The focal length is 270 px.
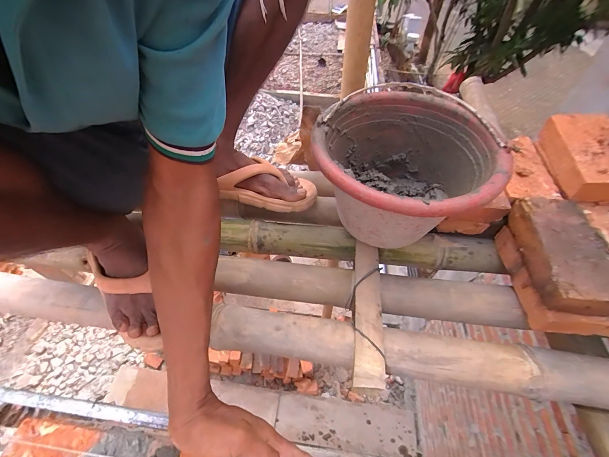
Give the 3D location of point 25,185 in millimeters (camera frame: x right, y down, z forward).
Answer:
(-218, -33, 207)

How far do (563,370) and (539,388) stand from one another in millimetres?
40

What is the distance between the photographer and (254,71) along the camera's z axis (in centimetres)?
40.8

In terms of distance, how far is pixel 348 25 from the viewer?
0.608 m

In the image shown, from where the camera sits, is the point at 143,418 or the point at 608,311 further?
the point at 143,418

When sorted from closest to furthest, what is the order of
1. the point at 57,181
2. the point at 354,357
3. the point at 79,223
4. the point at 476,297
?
the point at 57,181
the point at 79,223
the point at 354,357
the point at 476,297

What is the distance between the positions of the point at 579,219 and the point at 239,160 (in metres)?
0.511

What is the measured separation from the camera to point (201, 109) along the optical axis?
0.781ft

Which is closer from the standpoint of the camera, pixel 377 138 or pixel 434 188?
pixel 434 188

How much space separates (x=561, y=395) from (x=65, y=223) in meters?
0.599

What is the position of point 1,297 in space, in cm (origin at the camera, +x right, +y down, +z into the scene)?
(-47.5, 10.7, 41.6)

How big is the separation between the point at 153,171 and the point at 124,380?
249.4 centimetres

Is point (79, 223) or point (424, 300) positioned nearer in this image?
point (79, 223)

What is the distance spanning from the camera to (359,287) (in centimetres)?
39.5

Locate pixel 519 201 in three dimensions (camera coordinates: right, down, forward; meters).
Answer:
(0.314, -0.039, 0.387)

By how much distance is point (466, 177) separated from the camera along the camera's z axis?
38.6 centimetres

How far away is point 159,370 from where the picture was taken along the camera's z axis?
80.88 inches

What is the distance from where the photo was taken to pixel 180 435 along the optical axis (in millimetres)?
258

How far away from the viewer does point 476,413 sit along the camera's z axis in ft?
4.245

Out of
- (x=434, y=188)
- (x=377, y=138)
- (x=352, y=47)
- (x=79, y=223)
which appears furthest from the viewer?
(x=352, y=47)

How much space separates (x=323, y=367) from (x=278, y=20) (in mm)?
2339

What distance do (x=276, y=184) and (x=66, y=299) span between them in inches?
14.74

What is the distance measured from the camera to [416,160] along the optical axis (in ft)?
1.540
